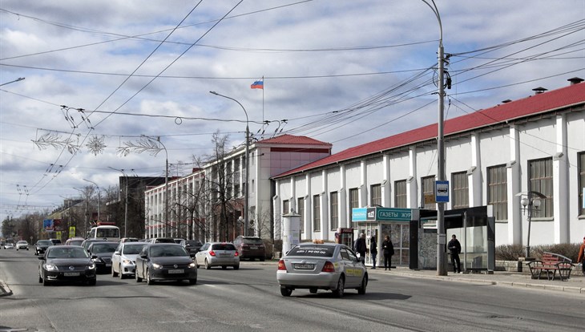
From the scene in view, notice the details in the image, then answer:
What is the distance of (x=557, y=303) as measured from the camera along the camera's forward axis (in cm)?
1947

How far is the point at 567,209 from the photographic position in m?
40.2

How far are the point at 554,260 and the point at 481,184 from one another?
1956 centimetres

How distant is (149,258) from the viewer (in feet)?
85.4

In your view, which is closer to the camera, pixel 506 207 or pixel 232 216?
pixel 506 207

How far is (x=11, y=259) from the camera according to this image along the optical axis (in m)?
62.6

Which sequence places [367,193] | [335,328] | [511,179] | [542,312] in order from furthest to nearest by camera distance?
[367,193] → [511,179] → [542,312] → [335,328]

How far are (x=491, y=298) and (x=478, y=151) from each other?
28027mm

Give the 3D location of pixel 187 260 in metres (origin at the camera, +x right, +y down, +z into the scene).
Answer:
(-3.56, 3.21, 26.14)

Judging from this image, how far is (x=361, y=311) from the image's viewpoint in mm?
16453

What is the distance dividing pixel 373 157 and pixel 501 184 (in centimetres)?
1617

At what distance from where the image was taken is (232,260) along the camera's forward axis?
4034 cm

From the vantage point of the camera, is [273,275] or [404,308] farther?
[273,275]

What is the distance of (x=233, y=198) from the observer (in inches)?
3024

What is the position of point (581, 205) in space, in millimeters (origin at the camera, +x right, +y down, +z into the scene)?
(14812, 2034, 39344)

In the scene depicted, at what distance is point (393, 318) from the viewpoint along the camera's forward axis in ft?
49.0

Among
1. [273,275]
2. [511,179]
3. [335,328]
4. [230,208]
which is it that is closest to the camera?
[335,328]

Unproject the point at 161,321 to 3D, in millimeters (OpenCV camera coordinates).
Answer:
(-2499, 2957, 14633)

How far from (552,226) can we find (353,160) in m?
25.1

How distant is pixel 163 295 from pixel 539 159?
28.0 m

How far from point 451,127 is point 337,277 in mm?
34743

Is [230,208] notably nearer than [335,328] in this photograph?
No

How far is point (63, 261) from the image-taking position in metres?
25.9
